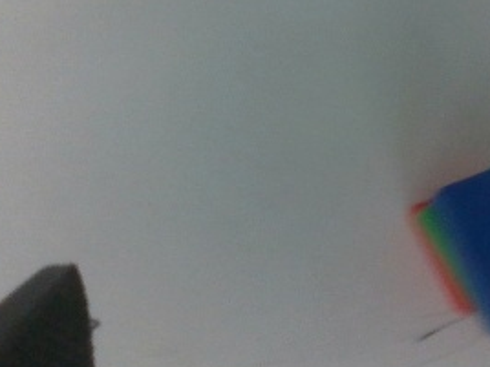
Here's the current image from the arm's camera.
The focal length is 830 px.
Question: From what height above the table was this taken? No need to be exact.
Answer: The camera is at 16 inches.

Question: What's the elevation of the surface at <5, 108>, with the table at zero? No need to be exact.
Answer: Its height is 0 inches.

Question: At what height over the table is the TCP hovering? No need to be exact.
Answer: The tips are 11 inches up.

